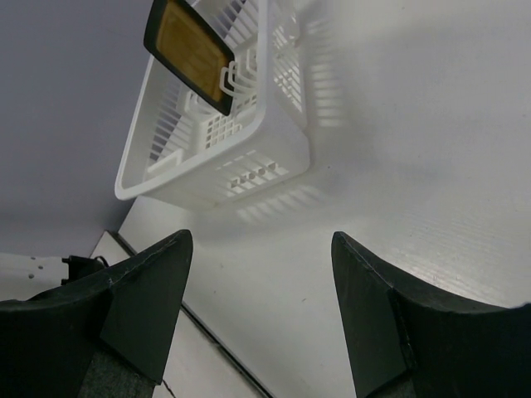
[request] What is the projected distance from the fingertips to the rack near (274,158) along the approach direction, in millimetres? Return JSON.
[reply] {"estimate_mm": 222}
